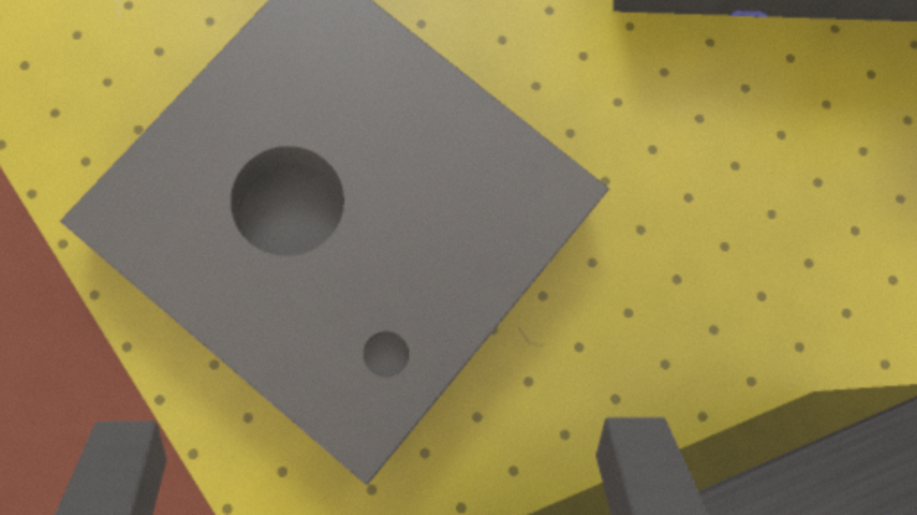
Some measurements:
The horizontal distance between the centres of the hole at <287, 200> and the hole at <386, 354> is 0.043m.
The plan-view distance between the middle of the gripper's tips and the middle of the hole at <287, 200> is 0.058m.
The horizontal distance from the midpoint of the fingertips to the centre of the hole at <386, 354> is 0.018m.
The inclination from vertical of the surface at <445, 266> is 90 deg.
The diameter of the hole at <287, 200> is 0.027m.
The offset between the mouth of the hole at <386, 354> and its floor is 0.005m.
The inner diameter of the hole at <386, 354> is 0.011m.
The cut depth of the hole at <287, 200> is 0.014m.
